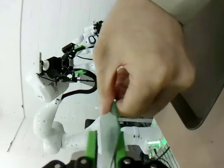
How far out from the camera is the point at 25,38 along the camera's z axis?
2722mm

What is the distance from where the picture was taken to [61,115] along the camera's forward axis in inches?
143.59

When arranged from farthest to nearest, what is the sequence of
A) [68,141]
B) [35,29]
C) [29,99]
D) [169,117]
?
[29,99]
[35,29]
[68,141]
[169,117]

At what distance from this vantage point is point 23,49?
9.193ft

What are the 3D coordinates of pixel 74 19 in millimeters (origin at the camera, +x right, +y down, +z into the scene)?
(-616, -1076, 2712)

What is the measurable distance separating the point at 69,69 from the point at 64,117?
10.699 ft

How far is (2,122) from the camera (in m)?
3.158

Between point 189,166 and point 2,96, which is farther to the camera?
point 2,96

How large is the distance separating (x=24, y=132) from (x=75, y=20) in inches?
92.70

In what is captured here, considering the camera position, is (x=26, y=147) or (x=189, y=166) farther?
(x=26, y=147)

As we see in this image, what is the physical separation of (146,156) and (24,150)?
2.571m

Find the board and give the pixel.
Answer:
(108, 133)

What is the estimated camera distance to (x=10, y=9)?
8.001ft

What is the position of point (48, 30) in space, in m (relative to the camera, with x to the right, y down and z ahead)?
(-1.068, -0.917, 2.731)

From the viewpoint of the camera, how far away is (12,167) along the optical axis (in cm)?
235.7

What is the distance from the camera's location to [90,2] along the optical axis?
103.47 inches

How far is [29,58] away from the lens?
2.893 meters

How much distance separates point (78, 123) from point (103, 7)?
247.2cm
